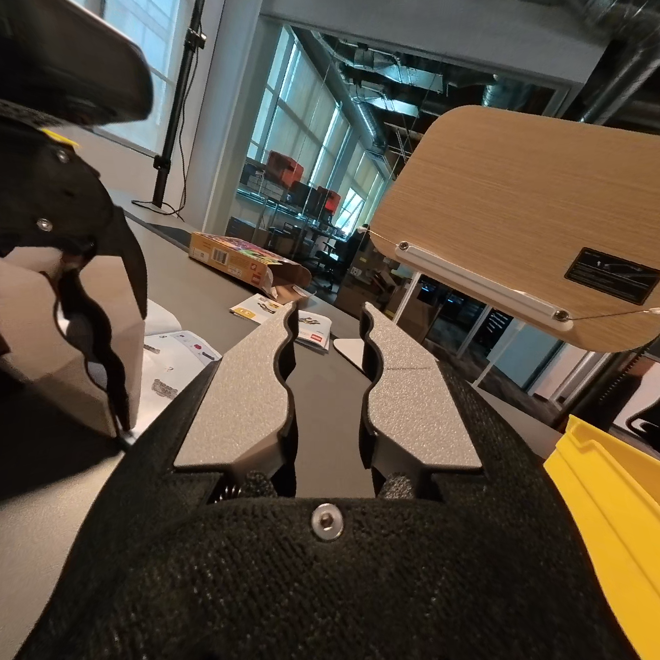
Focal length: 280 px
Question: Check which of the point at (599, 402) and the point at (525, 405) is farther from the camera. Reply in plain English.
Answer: Checking the point at (599, 402) against the point at (525, 405), the farther from the camera turns out to be the point at (525, 405).

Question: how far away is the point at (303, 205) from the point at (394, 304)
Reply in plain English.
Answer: distance from the point at (394, 304) to the point at (303, 205) is roughly 2.9 meters

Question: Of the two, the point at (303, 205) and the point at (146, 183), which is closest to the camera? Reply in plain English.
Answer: Comparing how far the point at (303, 205) and the point at (146, 183) are from the camera, the nearer is the point at (146, 183).

